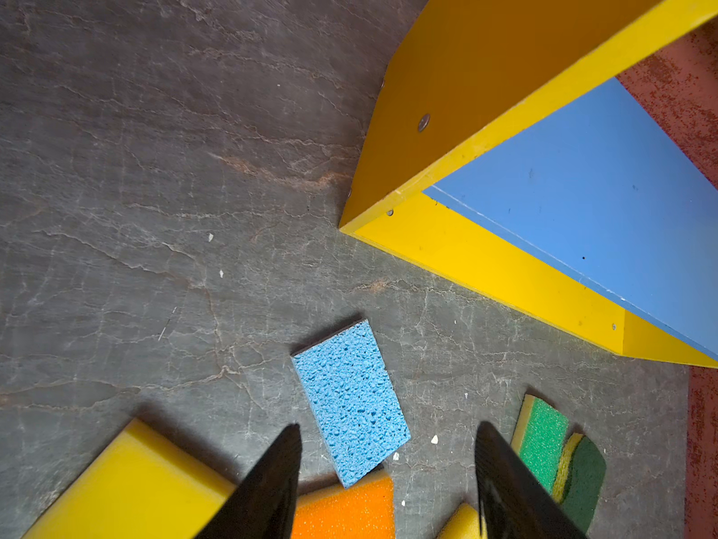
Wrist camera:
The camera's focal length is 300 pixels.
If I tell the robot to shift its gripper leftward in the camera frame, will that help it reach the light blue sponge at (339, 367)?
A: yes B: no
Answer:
A
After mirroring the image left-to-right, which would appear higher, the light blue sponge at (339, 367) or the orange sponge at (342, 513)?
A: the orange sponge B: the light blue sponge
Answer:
B
